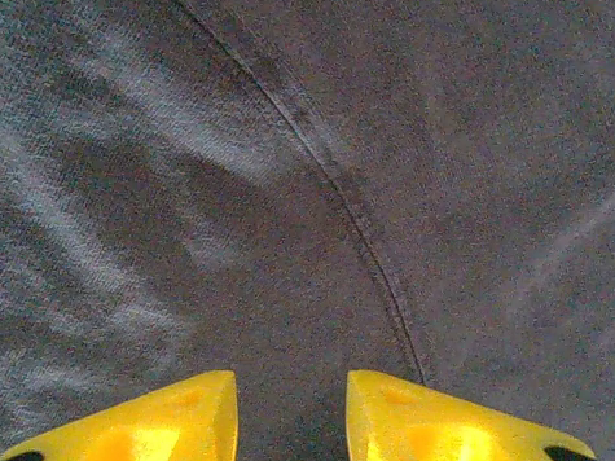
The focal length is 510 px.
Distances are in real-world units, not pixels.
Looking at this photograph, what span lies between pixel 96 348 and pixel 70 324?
1.0 centimetres

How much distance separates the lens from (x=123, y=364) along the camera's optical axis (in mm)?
141

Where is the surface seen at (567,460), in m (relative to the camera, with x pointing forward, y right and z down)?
(0.063, 0.031, 0.028)

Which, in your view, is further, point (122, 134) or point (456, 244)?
point (456, 244)

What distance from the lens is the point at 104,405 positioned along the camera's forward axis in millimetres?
144

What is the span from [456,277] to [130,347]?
100 mm

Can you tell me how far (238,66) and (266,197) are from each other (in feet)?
0.112

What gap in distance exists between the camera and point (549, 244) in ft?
0.556

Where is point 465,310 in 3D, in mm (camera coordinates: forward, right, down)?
(170, 52, 26)

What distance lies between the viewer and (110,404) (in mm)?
145

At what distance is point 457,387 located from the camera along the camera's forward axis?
18.4 centimetres

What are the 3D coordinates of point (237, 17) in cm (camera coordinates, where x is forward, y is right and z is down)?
(11.3, -1.6, -4.9)

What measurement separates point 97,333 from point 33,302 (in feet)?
0.060

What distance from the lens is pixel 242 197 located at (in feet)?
0.431

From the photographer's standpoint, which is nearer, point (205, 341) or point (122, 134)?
point (122, 134)

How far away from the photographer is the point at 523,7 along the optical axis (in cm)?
13.3

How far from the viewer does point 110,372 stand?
5.53 inches

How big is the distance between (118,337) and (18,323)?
0.082ft

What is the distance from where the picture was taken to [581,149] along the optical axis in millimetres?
158

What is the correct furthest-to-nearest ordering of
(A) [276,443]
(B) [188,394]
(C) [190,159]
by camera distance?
(A) [276,443] > (C) [190,159] > (B) [188,394]

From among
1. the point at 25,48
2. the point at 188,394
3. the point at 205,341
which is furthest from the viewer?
the point at 205,341

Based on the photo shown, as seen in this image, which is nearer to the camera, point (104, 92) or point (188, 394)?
point (188, 394)

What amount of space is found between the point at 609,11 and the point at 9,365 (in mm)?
189
